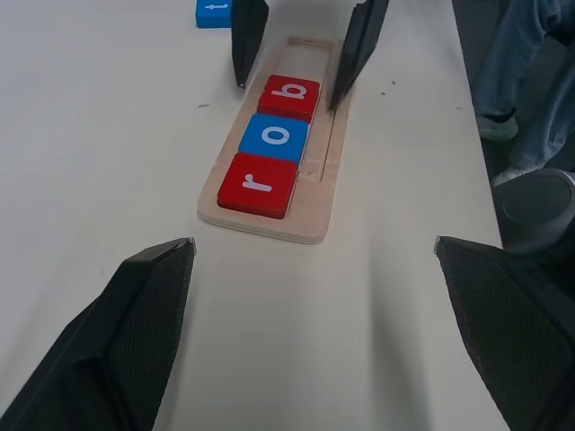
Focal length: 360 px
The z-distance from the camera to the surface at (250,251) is 153 mm.
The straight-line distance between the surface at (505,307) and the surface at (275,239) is 99 mm.
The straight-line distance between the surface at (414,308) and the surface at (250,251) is 71 mm.
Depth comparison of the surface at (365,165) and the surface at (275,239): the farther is the surface at (365,165).
